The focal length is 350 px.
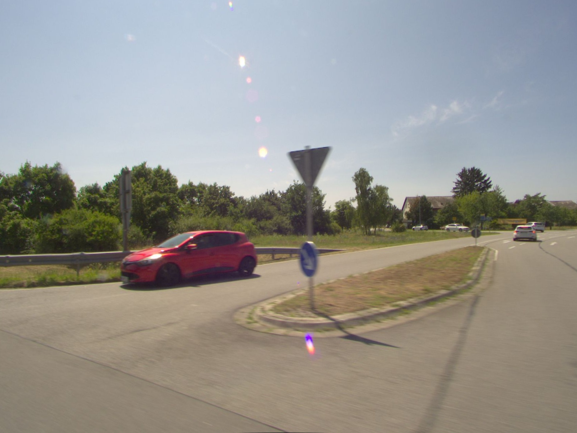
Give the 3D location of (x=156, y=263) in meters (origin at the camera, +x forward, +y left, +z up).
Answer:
(8.90, 3.36, -1.14)

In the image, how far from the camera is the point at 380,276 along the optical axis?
32.8 feet

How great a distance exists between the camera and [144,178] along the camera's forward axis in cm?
4725

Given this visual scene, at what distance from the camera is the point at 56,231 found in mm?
27444

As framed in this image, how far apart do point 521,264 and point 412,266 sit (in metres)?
5.78

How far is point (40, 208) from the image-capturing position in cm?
3514

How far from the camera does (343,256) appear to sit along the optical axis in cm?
1777

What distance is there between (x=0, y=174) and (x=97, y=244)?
14.4m

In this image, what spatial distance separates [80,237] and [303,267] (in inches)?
1080

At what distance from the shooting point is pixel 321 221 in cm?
5802

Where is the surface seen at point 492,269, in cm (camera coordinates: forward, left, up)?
(1297, -738, -186)

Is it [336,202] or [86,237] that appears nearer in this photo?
[86,237]

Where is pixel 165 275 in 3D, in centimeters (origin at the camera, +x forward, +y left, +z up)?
(902, 316, -146)

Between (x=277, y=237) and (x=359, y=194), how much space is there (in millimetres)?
16737

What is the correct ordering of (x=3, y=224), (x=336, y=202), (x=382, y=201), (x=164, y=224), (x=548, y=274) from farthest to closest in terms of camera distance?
(x=336, y=202), (x=382, y=201), (x=164, y=224), (x=3, y=224), (x=548, y=274)

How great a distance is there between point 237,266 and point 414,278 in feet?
16.5

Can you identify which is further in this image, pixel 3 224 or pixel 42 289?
pixel 3 224

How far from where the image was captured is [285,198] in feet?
216

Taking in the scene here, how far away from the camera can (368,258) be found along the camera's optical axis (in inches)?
676

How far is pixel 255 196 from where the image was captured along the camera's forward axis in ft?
196

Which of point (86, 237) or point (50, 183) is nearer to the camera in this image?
point (86, 237)

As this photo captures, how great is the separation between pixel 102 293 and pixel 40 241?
25.7 meters

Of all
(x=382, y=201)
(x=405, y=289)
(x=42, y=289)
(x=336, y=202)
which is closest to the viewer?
(x=405, y=289)
